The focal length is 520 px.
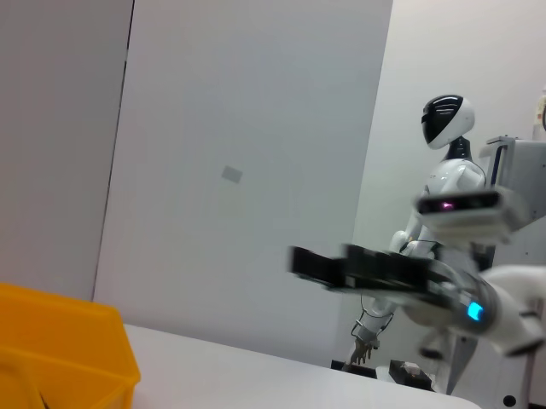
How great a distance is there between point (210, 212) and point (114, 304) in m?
0.219

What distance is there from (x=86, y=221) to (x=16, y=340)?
0.309 metres

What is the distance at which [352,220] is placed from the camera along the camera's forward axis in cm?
79.8

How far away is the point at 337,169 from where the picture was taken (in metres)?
0.799

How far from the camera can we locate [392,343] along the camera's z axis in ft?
8.192

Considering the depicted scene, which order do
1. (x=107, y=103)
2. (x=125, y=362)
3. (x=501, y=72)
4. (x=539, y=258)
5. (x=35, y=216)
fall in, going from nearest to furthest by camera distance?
(x=125, y=362), (x=35, y=216), (x=107, y=103), (x=539, y=258), (x=501, y=72)

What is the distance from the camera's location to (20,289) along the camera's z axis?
51.7 centimetres

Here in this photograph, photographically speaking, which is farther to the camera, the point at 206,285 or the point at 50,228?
the point at 206,285

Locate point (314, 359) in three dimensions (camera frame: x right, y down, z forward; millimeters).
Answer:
(72, 235, 804)

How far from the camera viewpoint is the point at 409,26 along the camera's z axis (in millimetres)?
2472

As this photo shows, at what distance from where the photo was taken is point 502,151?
73.90 inches

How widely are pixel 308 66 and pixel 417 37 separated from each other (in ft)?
6.211

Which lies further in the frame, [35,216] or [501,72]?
[501,72]

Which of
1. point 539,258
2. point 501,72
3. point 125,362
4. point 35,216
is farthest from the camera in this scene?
point 501,72

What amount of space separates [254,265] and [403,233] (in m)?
1.423

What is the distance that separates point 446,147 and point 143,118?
1964mm

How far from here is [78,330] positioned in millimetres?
503

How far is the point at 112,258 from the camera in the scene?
2.798 feet

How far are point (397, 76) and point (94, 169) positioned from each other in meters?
2.018

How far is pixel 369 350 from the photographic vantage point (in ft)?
6.679

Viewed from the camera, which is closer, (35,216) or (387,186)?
(35,216)

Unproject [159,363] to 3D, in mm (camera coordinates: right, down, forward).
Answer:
(-142, 207, 689)

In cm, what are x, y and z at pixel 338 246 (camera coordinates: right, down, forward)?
(10.9, 6.2, 80.0)
